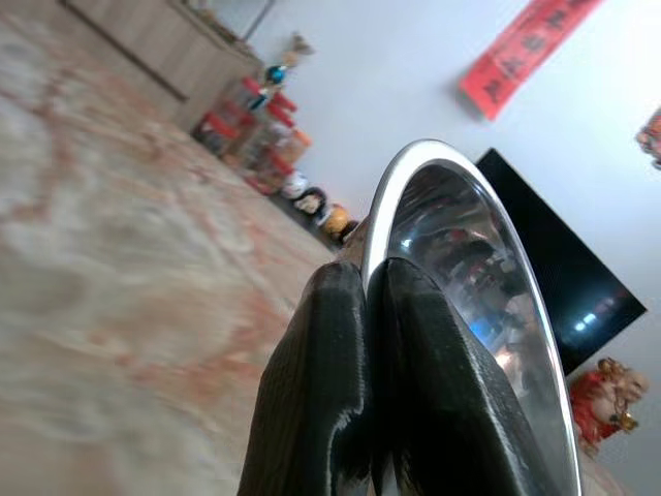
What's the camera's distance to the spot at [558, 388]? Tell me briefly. Roughly 19.3 centimeters.
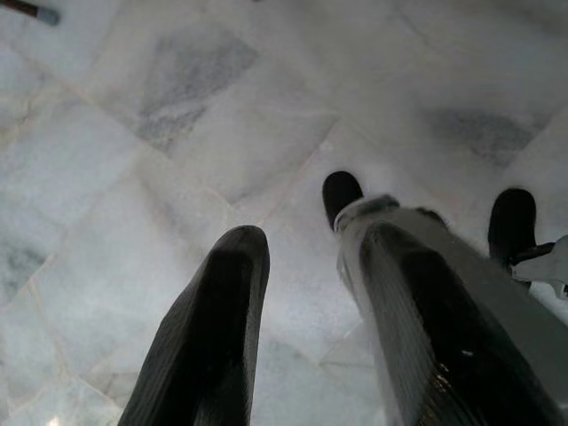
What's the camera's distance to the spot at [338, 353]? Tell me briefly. Roughly 68.4 centimeters.
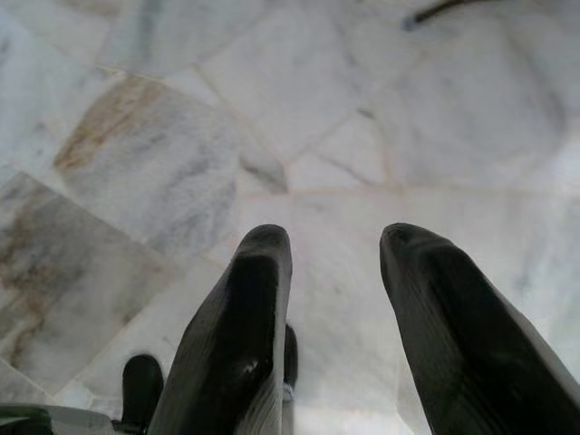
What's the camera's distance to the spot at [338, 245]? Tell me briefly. Roughly 70.0 centimeters.
